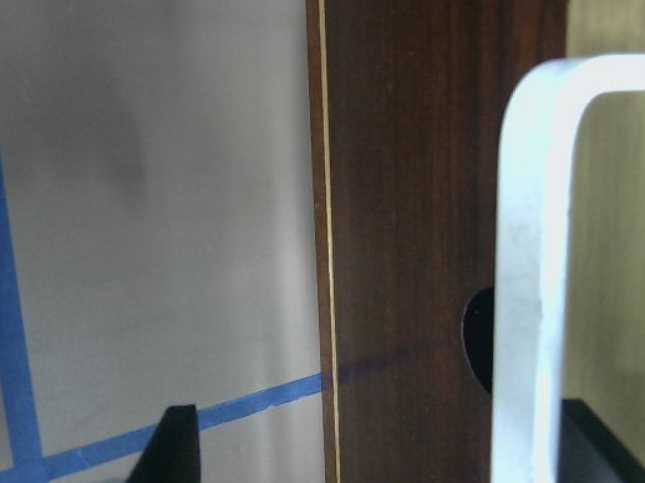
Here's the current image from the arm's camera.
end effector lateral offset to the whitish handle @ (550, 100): 3 cm right
